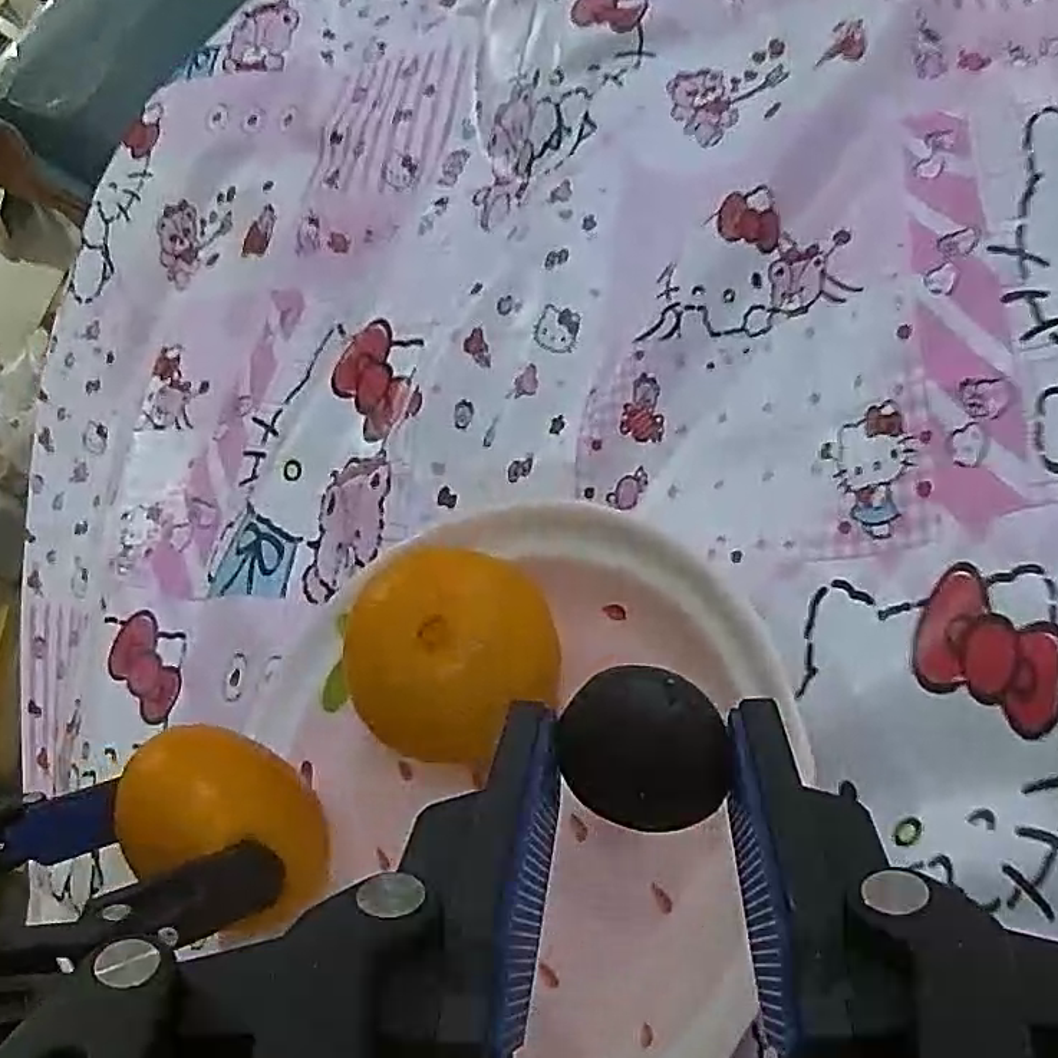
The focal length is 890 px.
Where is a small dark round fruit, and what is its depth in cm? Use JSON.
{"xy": [642, 738], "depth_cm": 11.5}
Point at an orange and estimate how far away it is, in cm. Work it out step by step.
Position in the image: (450, 635)
Edges: (428, 761), (475, 552)
Size in the image = sqrt((475 - 428)^2 + (761 - 552)^2) = 214 px
Real size: about 6.1 cm
Depth = focal length * real size / size in the image = 890 * 6.1 / 214 = 25.4 cm
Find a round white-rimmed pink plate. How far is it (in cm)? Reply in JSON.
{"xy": [642, 971], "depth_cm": 20.7}
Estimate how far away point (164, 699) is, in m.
0.323
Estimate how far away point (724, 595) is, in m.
0.224
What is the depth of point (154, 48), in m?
0.476
